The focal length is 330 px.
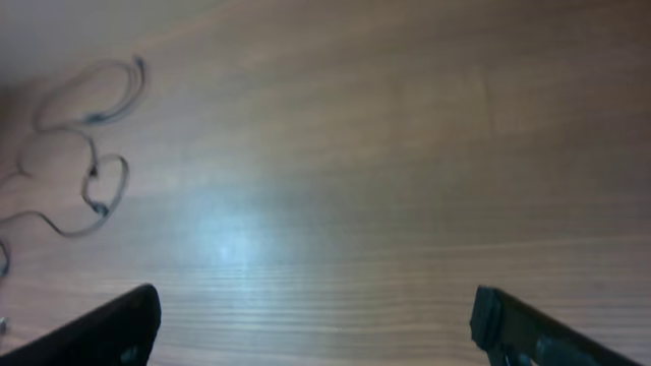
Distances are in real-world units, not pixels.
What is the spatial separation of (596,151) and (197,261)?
471 mm

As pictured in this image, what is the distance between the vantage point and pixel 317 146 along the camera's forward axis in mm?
439

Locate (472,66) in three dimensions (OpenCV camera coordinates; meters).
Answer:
(0.184, -0.142, 0.402)

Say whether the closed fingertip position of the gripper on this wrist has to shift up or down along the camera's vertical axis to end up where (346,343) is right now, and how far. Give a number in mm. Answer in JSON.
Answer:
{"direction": "down", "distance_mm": 131}

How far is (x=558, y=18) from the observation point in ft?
1.26

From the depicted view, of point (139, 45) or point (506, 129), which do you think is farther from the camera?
point (139, 45)

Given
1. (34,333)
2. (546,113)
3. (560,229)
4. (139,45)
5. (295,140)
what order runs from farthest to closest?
(139,45) → (34,333) → (295,140) → (546,113) → (560,229)

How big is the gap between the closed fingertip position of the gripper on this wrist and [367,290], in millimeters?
271

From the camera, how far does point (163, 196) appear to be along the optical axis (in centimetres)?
50.6

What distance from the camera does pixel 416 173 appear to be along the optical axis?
1.239ft

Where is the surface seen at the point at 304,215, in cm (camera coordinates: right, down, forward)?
(-2.2, 4.1, 40.8)

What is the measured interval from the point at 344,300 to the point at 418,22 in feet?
1.24

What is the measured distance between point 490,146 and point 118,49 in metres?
0.78

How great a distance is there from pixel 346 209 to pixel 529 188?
19.2 cm

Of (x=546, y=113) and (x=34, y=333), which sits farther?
(x=34, y=333)

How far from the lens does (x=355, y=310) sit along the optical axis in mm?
346

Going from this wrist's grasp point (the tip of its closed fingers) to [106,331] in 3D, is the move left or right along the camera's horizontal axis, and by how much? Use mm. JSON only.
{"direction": "left", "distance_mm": 47}

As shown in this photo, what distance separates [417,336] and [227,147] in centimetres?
35.8

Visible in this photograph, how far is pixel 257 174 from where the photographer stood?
45.7cm

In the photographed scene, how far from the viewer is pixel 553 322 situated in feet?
0.23

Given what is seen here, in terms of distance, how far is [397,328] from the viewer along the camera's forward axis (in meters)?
0.33

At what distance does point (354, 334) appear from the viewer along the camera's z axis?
0.34m

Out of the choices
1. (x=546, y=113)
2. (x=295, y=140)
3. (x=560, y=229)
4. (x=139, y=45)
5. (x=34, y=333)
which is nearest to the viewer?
(x=560, y=229)

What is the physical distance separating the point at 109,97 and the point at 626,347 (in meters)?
0.85

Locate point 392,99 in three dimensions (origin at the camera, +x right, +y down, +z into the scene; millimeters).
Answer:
(90, -107, 425)

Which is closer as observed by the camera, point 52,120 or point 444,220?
point 444,220

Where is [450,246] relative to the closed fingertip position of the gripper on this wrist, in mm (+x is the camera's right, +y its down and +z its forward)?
(131, 31, 242)
